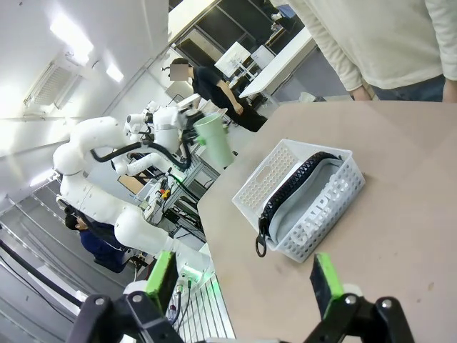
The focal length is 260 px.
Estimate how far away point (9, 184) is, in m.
2.71
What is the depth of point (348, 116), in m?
0.62
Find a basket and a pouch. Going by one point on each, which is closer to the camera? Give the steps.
Basket: pixel (268, 179), depth ≈ 67.4 cm
Pouch: pixel (300, 194), depth ≈ 44.1 cm
Compare the depths: 44.1 < 67.4
Answer: pouch
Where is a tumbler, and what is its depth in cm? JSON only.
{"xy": [215, 141], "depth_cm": 78.6}
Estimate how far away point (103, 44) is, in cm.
278.1
